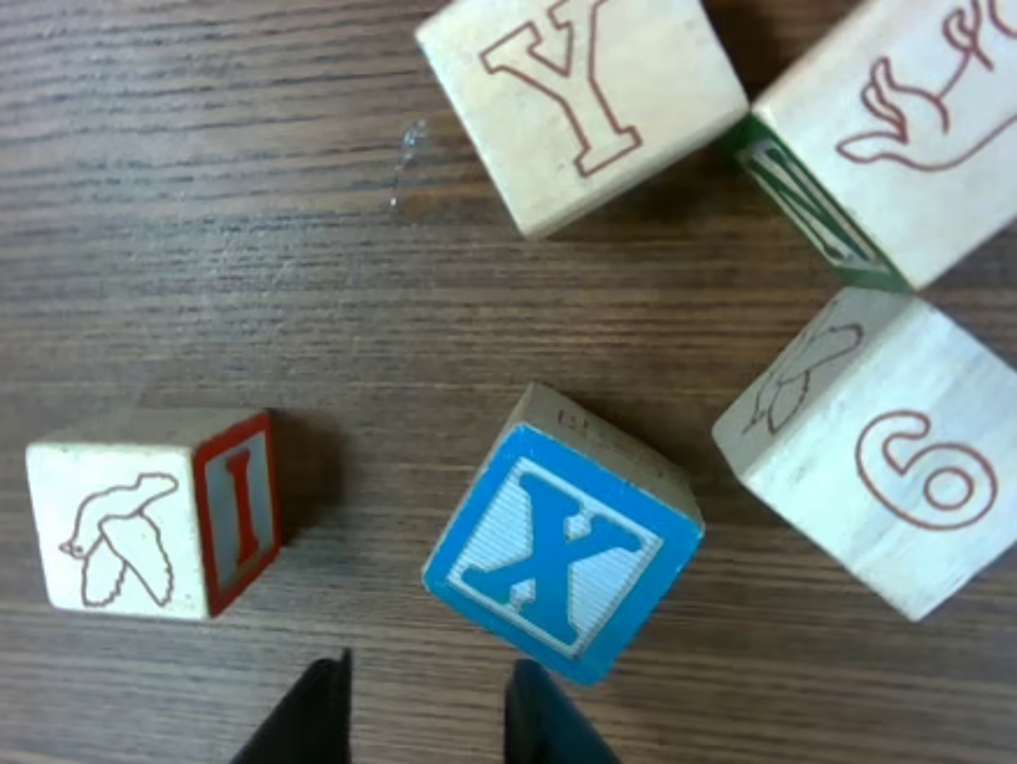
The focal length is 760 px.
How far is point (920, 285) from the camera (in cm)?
8.8
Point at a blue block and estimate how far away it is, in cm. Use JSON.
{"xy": [587, 478], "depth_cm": 10.2}
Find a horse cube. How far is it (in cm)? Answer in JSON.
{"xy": [936, 117], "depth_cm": 8.3}
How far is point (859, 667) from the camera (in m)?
0.13
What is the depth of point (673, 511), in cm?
10.1
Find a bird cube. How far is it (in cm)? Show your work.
Position in the image: (145, 532)
Edges: (37, 524), (280, 506)
Span in pixels = sqrt((280 - 37)^2 + (524 - 506)^2) = 244 px
Real span: about 4.1 cm
Distance from the camera = focal length * real span / span in pixels = 760 * 4.1 / 244 = 12.8 cm
